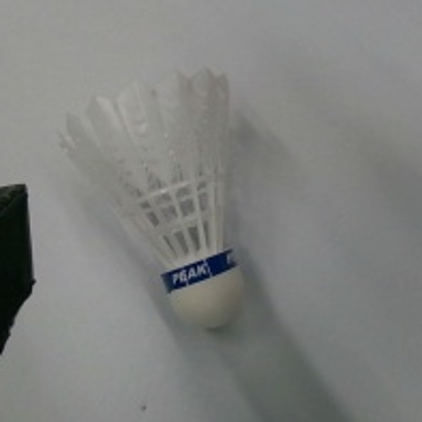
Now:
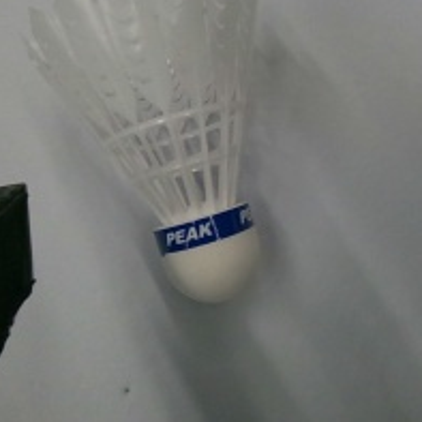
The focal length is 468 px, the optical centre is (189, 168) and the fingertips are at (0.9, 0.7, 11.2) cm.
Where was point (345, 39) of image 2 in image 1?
[299, 120]
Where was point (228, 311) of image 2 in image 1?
[222, 338]
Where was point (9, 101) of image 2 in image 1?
[35, 178]
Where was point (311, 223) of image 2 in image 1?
[283, 263]
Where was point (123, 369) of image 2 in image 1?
[139, 390]
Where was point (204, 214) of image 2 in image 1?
[199, 258]
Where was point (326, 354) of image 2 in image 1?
[305, 369]
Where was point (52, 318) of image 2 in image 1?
[77, 351]
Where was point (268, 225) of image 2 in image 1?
[250, 267]
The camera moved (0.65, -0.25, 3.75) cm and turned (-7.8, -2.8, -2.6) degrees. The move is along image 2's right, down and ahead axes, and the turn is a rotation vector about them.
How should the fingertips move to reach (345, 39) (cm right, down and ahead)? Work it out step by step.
Match in image 1: (299, 120)
Lens distortion: small
Corrected for the turn = (299, 120) rotated by (7.8, 2.8, 2.6) degrees = (330, 59)
Parallax in y = 59 − 39 = 20 px
Pixels from centre = 59 − 168 = -109 px
Depth = (focal length × move down − pixels from centre × move ahead) / parallax = (468 × (-0.25) − (-109) × 3.75) / 20 = (-117 − (-408.75)) / 20 = 291.75 / 20 = 14.6 cm
Right of the camera = (x − centre x) × depth / focal length = (345 − 189) × 14.6 / 468 = 4.9 cm
Down from the camera = (y − centre y) × depth / focal length = (39 − 168) × 14.6 / 468 = -4.0 cm
Offset = (right, down, depth) − fingertips = (4.9, -4.0, 14.6) − (0.9, 0.7, 11.2) = (4.0, -4.7, 3.4) cm
Between the fingers? no
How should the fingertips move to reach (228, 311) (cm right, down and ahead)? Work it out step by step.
Match in image 1: (222, 338)
Lens distortion: small
Corrected for the turn = (222, 338) rotated by (7.8, 2.8, 2.6) degrees = (237, 271)
Parallax in y = 271 − 311 = -40 px
Pixels from centre = 271 − 168 = 103 px
Depth = (focal length × move down − pixels from centre × move ahead) / parallax = (468 × (-0.25) − 103 × 3.75) / (-40) = (-117 − 386.25) / (-40) = -503.25 / (-40) = 12.6 cm
Right of the camera = (x − centre x) × depth / focal length = (228 − 189) × 12.6 / 468 = 1.1 cm
Down from the camera = (y − centre y) × depth / focal length = (311 − 168) × 12.6 / 468 = 3.9 cm
Offset = (right, down, depth) − fingertips = (1.1, 3.9, 12.6) − (0.9, 0.7, 11.2) = (0.2, 3.2, 1.4) cm
Between the fingers? no
